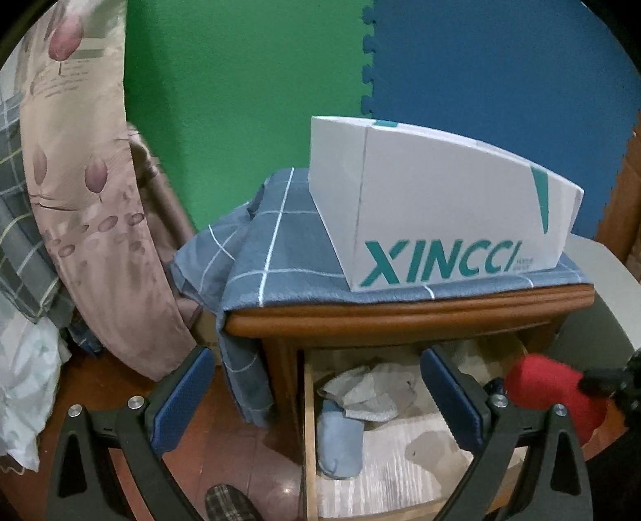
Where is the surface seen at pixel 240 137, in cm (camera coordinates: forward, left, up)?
(51.7, 18.3, 28.7)

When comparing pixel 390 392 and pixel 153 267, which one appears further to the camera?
pixel 153 267

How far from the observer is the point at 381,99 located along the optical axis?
1.500ft

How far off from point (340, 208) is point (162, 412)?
170mm

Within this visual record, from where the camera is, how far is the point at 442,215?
154 millimetres

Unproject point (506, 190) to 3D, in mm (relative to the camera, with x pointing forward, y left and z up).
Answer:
(147, -138, 54)

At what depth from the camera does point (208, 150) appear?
0.530 m

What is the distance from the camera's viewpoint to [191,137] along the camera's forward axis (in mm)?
512

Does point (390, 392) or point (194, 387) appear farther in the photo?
point (390, 392)

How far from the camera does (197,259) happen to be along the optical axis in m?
0.478

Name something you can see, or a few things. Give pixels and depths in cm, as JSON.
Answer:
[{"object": "white XINCCI box", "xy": [435, 210], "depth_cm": 15.1}, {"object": "wooden nightstand", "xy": [402, 316], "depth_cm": 17.8}, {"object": "blue checked cloth", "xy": [275, 251], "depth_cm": 22.1}]

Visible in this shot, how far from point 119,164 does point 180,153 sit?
178 mm

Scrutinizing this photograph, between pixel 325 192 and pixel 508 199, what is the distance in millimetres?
165

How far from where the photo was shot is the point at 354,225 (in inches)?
6.11

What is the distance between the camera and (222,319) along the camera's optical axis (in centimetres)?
17.1

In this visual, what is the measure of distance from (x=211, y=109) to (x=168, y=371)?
2.168 ft

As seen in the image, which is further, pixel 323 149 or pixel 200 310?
pixel 200 310

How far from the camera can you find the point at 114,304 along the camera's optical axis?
417mm
